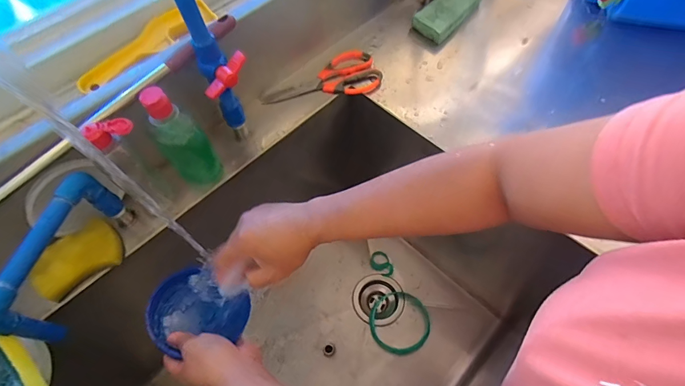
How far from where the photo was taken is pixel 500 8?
75.4 centimetres

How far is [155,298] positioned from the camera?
483 mm

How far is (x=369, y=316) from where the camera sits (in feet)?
2.72

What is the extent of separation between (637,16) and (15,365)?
3.294ft

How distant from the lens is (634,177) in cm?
22.6

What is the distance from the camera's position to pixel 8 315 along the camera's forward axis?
375 mm

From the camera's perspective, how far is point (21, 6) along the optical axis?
0.55 metres

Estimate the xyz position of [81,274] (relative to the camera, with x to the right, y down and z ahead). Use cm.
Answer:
(-32.7, 10.3, 47.3)

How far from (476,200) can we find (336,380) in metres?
0.60

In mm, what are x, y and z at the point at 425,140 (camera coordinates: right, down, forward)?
(131, -82, 594)

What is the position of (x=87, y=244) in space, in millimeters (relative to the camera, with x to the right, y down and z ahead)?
(-324, 65, 480)

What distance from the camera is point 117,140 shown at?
0.44 m

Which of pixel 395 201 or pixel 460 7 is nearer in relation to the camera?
pixel 395 201

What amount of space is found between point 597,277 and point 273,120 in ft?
1.68

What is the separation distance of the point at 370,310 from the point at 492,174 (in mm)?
578

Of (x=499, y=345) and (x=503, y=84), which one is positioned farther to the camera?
(x=499, y=345)

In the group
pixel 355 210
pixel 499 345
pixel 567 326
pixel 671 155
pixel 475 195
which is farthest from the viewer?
pixel 499 345

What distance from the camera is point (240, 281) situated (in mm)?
457

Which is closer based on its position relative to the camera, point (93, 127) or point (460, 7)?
point (93, 127)

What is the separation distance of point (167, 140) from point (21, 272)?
7.94 inches

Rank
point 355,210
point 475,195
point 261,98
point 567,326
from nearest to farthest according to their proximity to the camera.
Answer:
point 567,326 → point 475,195 → point 355,210 → point 261,98

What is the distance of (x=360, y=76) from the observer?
2.132ft

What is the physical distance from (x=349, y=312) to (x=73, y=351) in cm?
49.9
